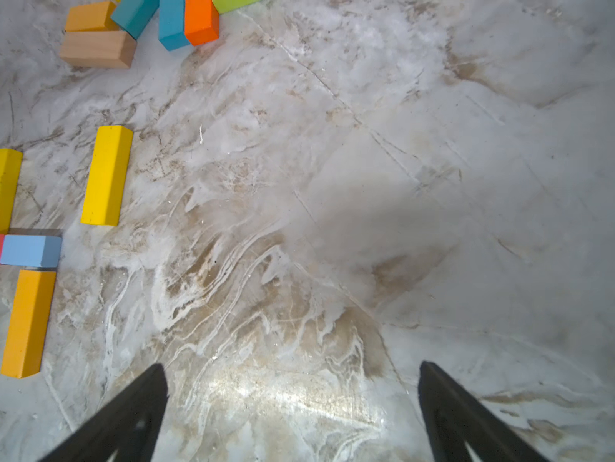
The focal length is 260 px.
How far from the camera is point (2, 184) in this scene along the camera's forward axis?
26.4cm

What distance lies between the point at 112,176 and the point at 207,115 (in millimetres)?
103

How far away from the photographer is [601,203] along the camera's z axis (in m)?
0.163

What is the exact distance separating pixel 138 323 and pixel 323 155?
0.680ft

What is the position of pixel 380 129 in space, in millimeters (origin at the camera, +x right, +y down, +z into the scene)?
(54, -71, 198)

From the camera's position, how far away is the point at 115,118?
0.258 m

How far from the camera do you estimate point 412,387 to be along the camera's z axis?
0.170m

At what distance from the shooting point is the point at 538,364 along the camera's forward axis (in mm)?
159

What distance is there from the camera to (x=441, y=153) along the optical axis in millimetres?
186

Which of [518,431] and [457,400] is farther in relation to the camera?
[518,431]

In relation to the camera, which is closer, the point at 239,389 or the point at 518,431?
the point at 518,431

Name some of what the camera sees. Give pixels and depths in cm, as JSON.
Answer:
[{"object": "blue block", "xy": [31, 251], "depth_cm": 23.8}, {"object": "orange block", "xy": [27, 323], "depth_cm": 22.7}]

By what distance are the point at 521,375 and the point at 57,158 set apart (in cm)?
44.3

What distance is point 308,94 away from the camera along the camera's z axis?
21.4 cm

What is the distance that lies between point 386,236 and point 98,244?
26.4 centimetres

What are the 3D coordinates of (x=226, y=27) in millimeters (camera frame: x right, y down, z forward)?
(-77, -180, 242)

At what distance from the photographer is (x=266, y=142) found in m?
0.217

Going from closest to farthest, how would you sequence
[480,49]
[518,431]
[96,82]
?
[518,431] < [480,49] < [96,82]
